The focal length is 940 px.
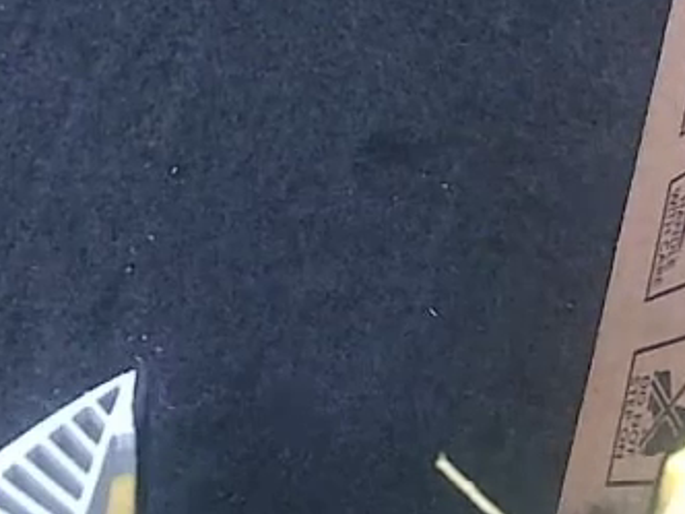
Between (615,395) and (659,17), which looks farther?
(659,17)

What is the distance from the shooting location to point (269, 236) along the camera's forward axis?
167mm

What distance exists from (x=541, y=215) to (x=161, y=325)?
0.074 m

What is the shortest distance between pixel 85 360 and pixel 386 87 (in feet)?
0.249

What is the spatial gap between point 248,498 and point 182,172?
0.058 meters

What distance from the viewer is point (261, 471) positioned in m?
0.156

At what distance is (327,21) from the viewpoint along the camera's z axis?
0.591ft

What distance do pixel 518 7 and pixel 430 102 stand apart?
0.029 meters

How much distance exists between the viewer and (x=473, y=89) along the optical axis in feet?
0.603

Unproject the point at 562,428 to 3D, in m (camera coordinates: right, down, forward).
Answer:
(0.039, 0.030, 0.171)

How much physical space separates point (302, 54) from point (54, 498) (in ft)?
0.333

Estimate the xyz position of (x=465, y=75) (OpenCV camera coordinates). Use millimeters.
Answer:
(23, -35, 184)

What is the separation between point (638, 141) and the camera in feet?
0.621

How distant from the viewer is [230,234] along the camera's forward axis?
16.5cm

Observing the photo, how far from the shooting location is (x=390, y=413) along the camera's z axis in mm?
164

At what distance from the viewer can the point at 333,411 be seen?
161mm

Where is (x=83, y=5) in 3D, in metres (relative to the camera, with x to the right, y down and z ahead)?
(-0.048, -0.046, 0.170)

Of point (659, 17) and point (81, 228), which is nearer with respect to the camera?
point (81, 228)

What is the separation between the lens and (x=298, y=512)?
156mm

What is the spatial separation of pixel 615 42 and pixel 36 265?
0.397 ft
